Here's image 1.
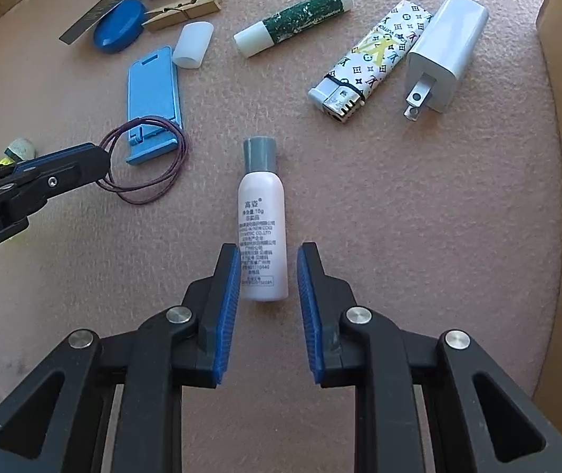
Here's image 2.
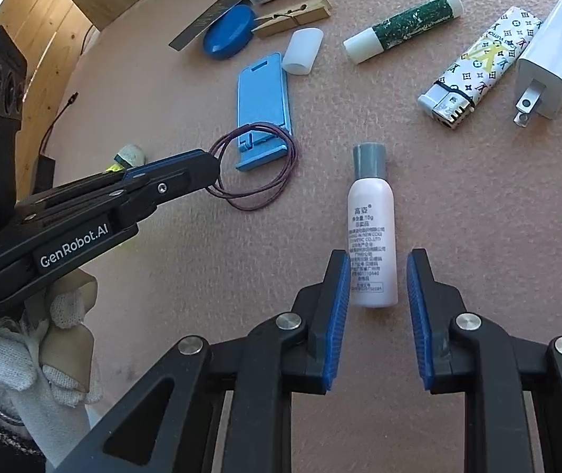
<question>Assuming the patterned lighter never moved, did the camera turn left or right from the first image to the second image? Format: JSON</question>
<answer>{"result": "left"}</answer>
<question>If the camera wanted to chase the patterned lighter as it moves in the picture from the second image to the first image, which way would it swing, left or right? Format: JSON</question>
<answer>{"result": "left"}</answer>
